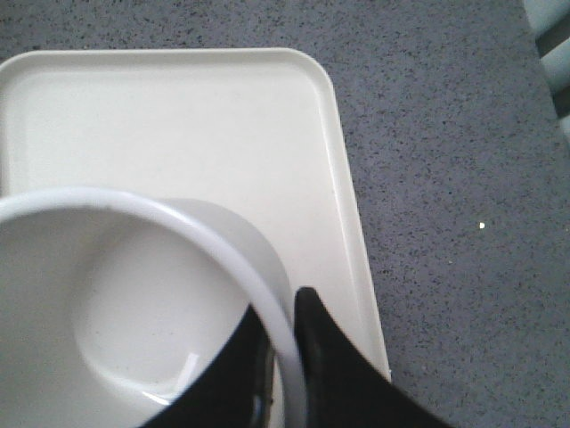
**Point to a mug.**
(x=116, y=303)

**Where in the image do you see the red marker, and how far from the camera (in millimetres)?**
I don't see any red marker in this image.

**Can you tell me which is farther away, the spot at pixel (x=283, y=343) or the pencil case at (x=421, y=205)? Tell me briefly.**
No pencil case in view, so I can't say.

